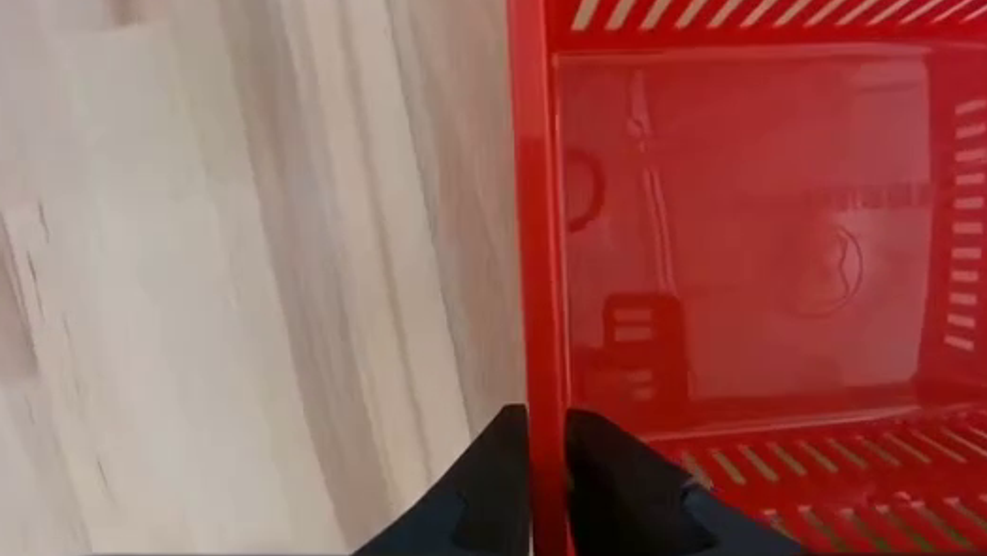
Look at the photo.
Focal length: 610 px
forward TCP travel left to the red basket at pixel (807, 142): 14.8cm
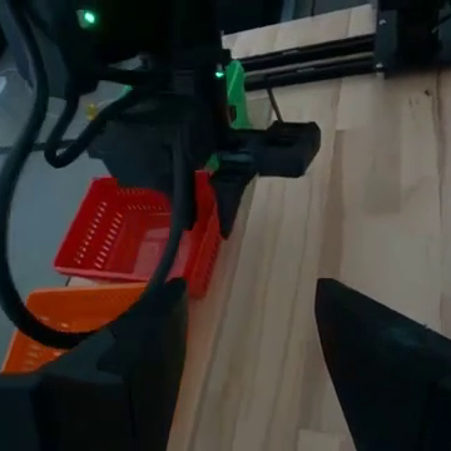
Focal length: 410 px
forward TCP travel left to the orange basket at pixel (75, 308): 24.1cm
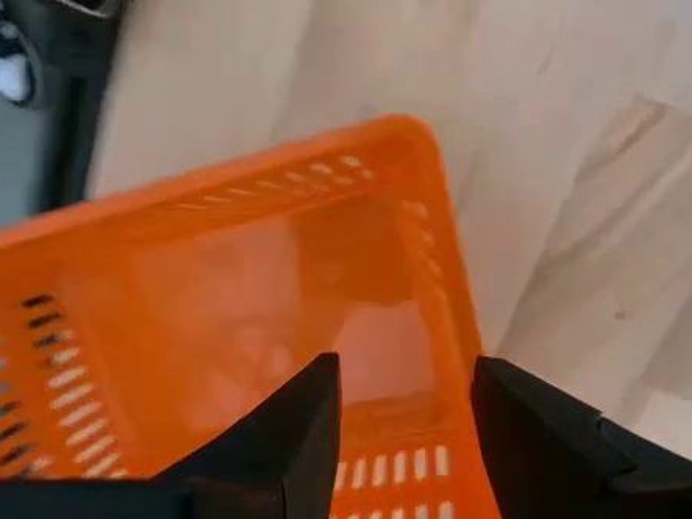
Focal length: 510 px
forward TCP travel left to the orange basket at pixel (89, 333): 6.8cm
